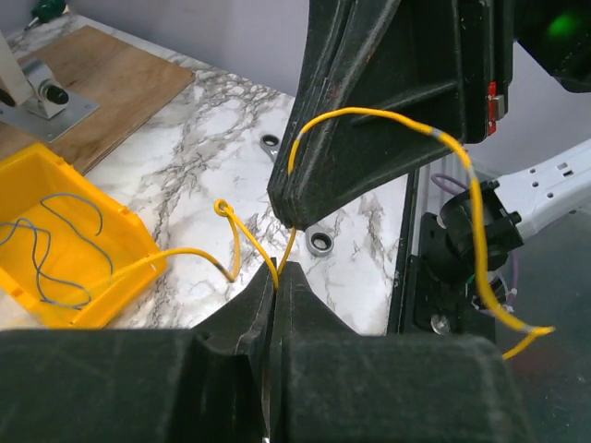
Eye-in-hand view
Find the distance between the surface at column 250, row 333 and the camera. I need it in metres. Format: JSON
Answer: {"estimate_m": 0.077}
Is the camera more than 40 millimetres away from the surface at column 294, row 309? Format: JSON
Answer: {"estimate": true}
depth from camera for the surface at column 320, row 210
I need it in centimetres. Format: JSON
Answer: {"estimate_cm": 11.6}
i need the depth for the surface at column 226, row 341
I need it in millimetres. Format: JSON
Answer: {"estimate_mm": 70}
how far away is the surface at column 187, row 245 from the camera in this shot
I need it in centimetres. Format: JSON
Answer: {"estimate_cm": 45.0}
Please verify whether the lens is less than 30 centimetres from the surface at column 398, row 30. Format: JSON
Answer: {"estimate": true}
